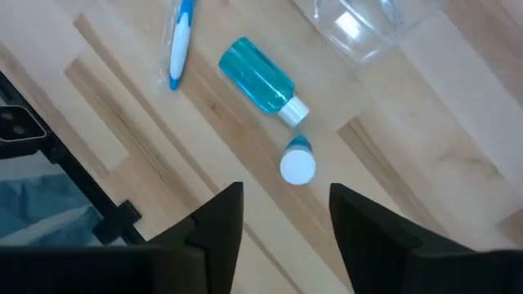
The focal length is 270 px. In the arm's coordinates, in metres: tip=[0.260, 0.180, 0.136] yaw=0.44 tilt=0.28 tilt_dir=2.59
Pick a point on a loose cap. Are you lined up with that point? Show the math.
Loose cap: at (298, 167)
Where the gripper would land: (293, 166)
Offset right in the picture ~ 0.003 m
Offset up in the picture ~ 0.000 m
Picture right, in the arm's axes = (cos(yaw), sin(yaw)) = (cos(0.44), sin(0.44)) = (0.905, 0.426)
Picture up, in the arm's axes = (-sin(yaw), cos(yaw)) = (-0.426, 0.905)
Move = offset right * picture right + offset up * picture up = 0.003 * (0.905, 0.426) + 0.000 * (-0.426, 0.905) = (0.003, 0.001) m
New position = tip + move = (0.260, 0.180) + (0.003, 0.001) = (0.263, 0.181) m
Length of the move = sqrt(0.003**2 + 0.001**2) = 0.003 m
Lined up (within 0.02 m)? 0.003 < 0.02, so yes
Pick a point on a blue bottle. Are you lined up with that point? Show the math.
Blue bottle: at (259, 77)
Where the gripper would land: (293, 166)
Offset right in the picture ~ -0.033 m
Offset up in the picture ~ 0.063 m
Picture right, in the arm's axes = (cos(yaw), sin(yaw)) = (cos(0.44), sin(0.44)) = (0.905, 0.426)
Picture up, in the arm's axes = (-sin(yaw), cos(yaw)) = (-0.426, 0.905)
Move = offset right * picture right + offset up * picture up = -0.033 * (0.905, 0.426) + 0.063 * (-0.426, 0.905) = (-0.057, 0.043) m
New position = tip + move = (0.260, 0.180) + (-0.057, 0.043) = (0.203, 0.223) m
Length of the move = sqrt((-0.057)**2 + 0.043**2) = 0.071 m
Lined up (within 0.02 m)? 0.071 >= 0.02, so no
